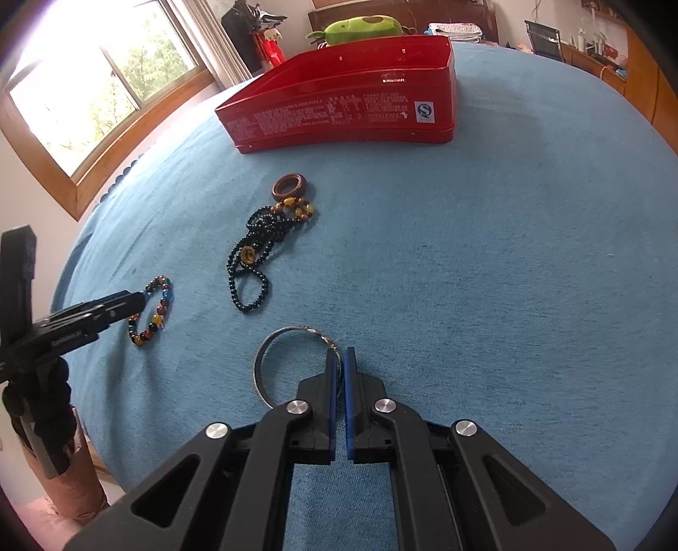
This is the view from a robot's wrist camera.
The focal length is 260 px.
Prompt: Depth-wise, the spot at pixel x=541, y=223 or the spot at pixel x=355, y=438: which comes first?
Response: The spot at pixel x=355, y=438

Prompt: Less than 0.6 metres between the lens and the spot at pixel x=152, y=207? True or false?
Response: True

Prompt: Please tell me the depth of the spot at pixel x=355, y=175 as seen from the camera.
Response: 0.189 metres

